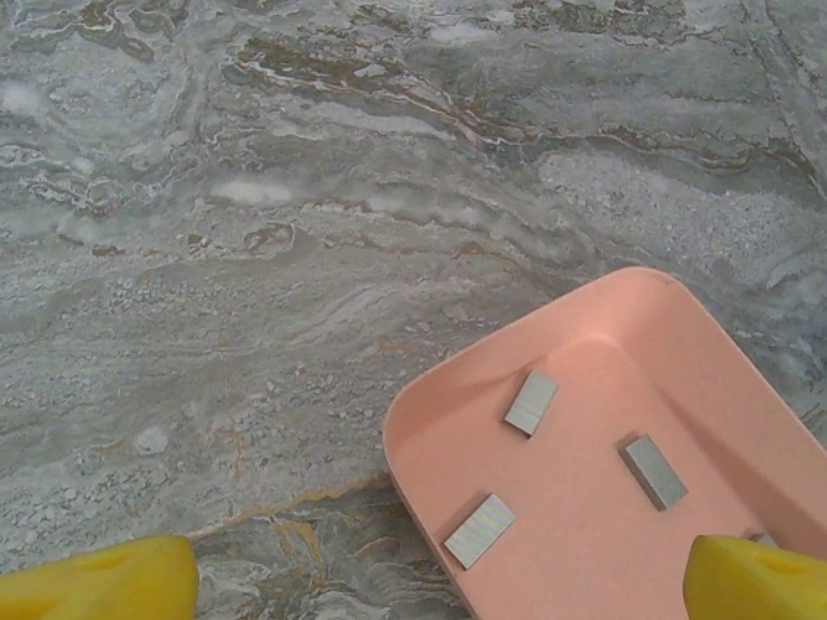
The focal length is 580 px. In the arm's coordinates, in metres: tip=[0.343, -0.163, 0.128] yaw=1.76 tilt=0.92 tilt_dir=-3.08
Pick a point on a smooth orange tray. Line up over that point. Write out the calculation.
Smooth orange tray: at (574, 597)
Going straight down, the gripper lands at: (387, 606)
Gap right in the picture ≈ 0.066 m
Gap up in the picture ≈ 0.004 m
Picture right, in the arm's axes = (cos(yaw), sin(yaw)) = (cos(1.76), sin(1.76)) = (-0.188, 0.982)
Picture up, in the arm's axes = (-sin(yaw), cos(yaw)) = (-0.982, -0.188)
Move = gap right × picture right + gap up × picture up = 0.066 × (-0.188, 0.982) + 0.004 × (-0.982, -0.188) = (-0.016, 0.064) m
Target = tip + move = (0.343, -0.163) + (-0.016, 0.064) = (0.327, -0.099) m
Distance to move = √((-0.016)² + 0.064²) = 0.066 m
Lined up already (within 0.02 m)? 0.066 ≥ 0.02, so no
